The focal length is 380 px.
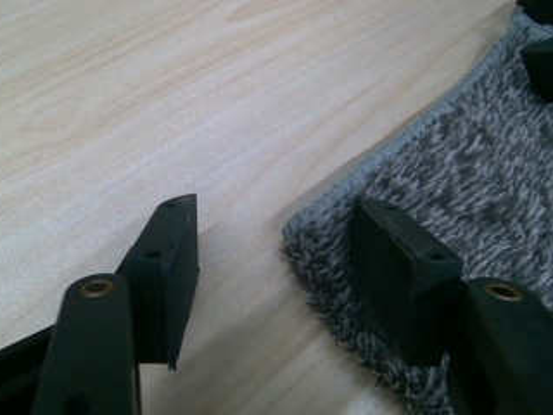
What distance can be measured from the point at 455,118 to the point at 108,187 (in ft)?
0.356

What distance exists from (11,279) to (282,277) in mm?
78

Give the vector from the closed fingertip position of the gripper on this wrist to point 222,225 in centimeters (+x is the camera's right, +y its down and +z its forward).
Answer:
(-1.7, -0.2, 0.1)

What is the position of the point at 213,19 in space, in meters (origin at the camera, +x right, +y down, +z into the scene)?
(-0.025, -0.074, 0.145)

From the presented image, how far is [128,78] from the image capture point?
129mm

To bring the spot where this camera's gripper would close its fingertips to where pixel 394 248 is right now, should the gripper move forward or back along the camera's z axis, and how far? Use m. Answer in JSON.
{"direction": "back", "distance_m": 0.038}

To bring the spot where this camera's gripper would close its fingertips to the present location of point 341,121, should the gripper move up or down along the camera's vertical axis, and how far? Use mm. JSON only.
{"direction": "up", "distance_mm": 38}

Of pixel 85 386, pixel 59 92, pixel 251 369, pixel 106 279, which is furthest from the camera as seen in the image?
pixel 59 92

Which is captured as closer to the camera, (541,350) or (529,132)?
(541,350)

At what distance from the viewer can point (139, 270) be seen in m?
0.069

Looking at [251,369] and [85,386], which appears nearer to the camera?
[85,386]

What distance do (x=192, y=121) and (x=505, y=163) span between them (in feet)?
0.314

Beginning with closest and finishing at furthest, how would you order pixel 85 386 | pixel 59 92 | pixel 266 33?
pixel 85 386, pixel 59 92, pixel 266 33

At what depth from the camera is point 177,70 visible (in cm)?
13.4

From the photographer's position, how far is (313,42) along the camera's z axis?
149 mm

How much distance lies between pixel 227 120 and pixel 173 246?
67mm

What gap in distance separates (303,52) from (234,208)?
0.070 m

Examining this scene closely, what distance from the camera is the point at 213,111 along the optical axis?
0.130 m

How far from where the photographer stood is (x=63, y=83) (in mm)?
124

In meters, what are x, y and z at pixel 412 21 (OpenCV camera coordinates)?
(0.056, -0.078, 0.161)

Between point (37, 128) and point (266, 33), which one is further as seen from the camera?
point (266, 33)

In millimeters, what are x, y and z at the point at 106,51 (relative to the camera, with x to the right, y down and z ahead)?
(-63, -57, 132)

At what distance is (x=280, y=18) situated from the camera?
0.151 m

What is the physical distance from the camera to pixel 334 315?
98mm

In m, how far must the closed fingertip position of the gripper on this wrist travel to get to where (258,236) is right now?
0.006

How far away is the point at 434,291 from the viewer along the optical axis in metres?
0.069
